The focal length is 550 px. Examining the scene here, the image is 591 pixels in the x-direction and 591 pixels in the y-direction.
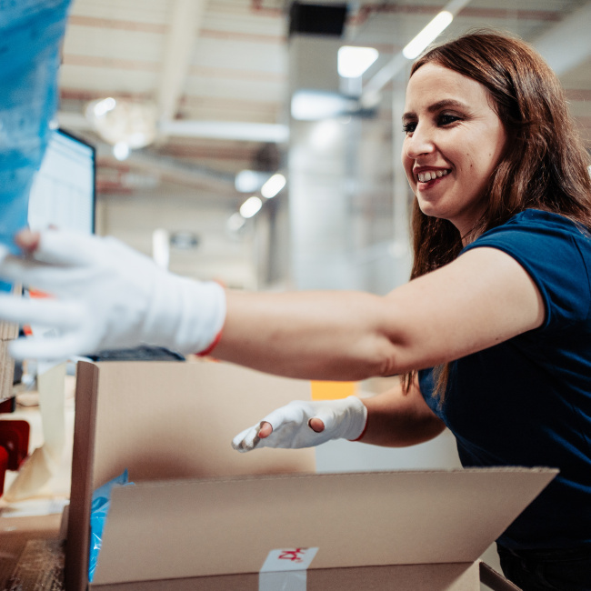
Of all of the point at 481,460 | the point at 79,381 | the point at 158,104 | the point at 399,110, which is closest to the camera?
the point at 79,381

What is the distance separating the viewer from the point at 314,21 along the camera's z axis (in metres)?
5.27

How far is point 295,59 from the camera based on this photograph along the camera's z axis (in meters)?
5.41

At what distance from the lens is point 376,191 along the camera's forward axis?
565cm

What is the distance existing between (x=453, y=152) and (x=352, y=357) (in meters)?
0.52

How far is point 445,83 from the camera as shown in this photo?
0.94 metres

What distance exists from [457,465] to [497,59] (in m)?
0.90

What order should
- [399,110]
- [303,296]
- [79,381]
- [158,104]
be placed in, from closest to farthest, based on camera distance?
1. [303,296]
2. [79,381]
3. [399,110]
4. [158,104]

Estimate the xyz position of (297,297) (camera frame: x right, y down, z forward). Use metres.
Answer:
(0.00, 0.00, 0.56)

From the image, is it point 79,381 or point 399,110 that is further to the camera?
point 399,110

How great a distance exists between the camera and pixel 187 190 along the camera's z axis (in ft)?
40.1

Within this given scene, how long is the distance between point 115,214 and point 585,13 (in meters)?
10.6

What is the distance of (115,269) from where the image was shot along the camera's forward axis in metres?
0.46

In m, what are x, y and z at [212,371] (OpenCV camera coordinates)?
(-0.16, 0.15, 1.06)

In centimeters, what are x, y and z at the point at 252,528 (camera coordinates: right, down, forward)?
(-5, 25, 59)

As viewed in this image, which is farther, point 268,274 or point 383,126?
point 268,274

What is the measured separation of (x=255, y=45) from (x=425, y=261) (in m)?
5.88

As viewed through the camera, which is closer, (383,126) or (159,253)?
(383,126)

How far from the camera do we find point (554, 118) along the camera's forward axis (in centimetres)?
92

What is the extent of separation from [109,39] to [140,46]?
1.16 feet

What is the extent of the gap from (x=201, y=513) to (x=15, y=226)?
340mm

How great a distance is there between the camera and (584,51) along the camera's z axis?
2.76m

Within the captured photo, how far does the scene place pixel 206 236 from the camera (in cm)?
1265
